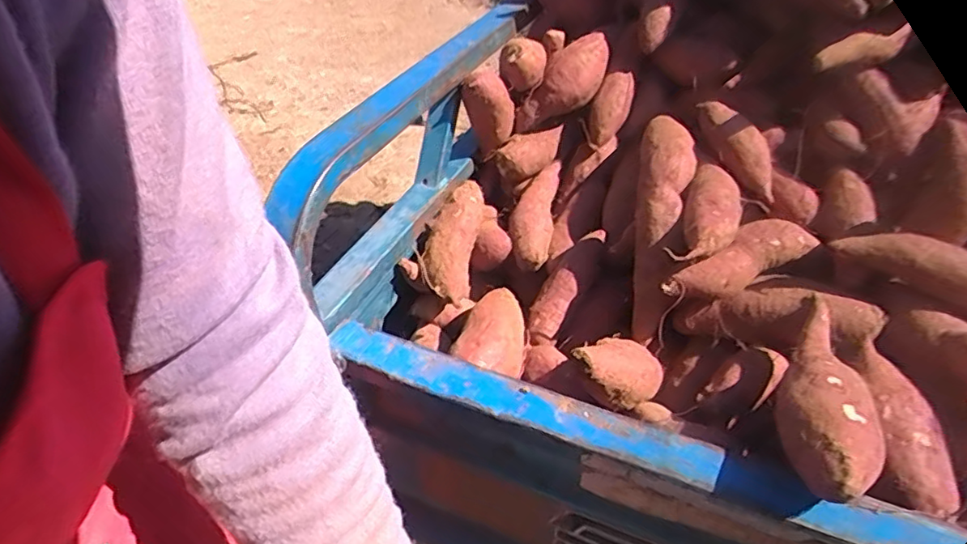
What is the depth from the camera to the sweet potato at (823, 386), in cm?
41.7
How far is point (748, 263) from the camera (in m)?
0.52
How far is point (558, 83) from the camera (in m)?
0.66
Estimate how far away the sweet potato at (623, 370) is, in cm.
51.1
